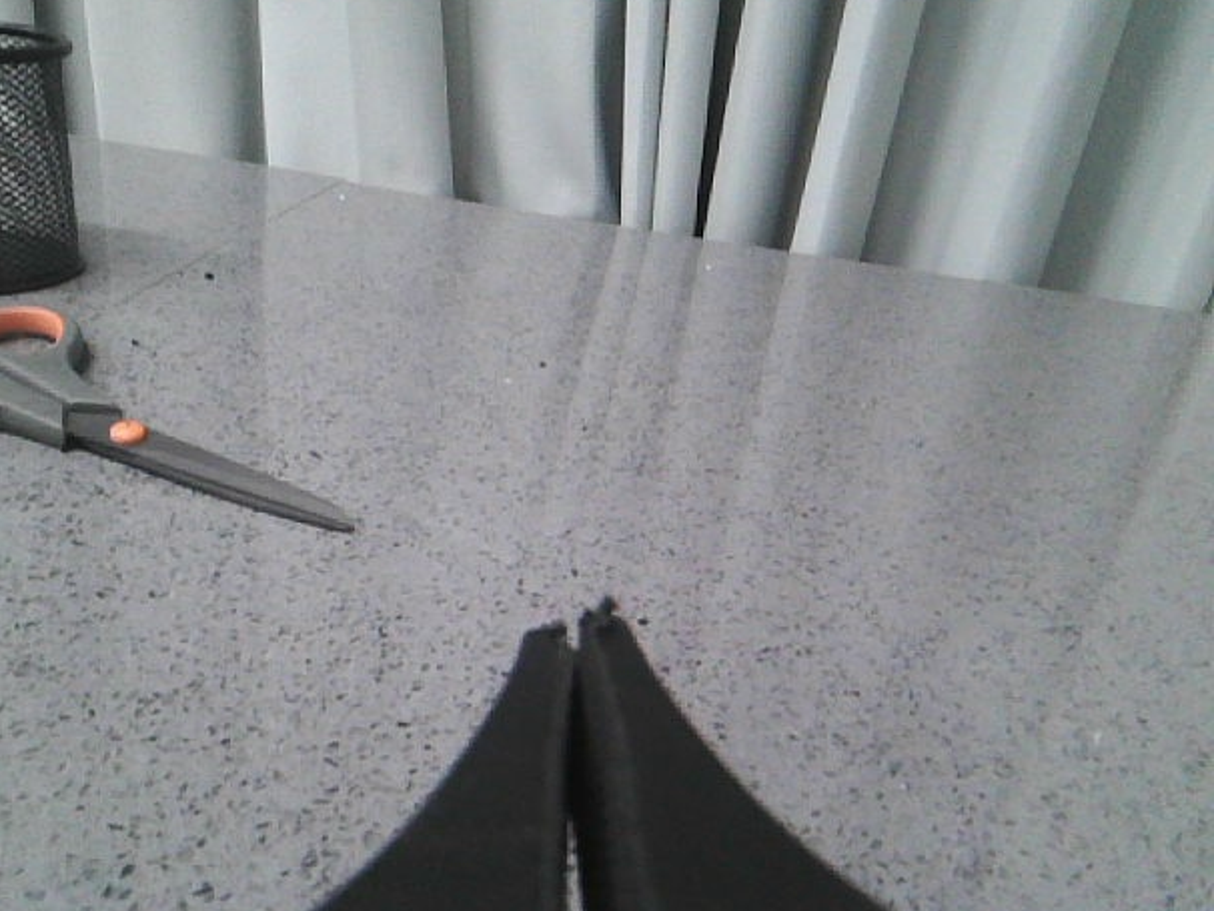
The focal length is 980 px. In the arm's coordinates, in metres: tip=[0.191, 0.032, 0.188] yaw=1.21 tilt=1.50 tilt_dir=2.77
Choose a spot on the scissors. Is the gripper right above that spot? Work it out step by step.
Scissors: pixel (19, 391)
Going straight down, the gripper lands: below the image
Offset right in the image ≈ -0.172 m
Offset up in the image ≈ 0.201 m
Image right, in the arm's axes = (cos(yaw), sin(yaw)) = (cos(1.21), sin(1.21)) = (0.353, 0.936)
Image up, in the arm's axes = (-sin(yaw), cos(yaw)) = (-0.936, 0.353)
Move = offset right × image right + offset up × image up = -0.172 × (0.353, 0.936) + 0.201 × (-0.936, 0.353) = (-0.249, -0.090) m
Target = tip + move = (0.191, 0.032) + (-0.249, -0.090) = (-0.058, -0.058) m
Length of the move = √((-0.249)² + (-0.090)²) = 0.265 m
Lined up (within 0.02 m)? 0.265 ≥ 0.02, so no
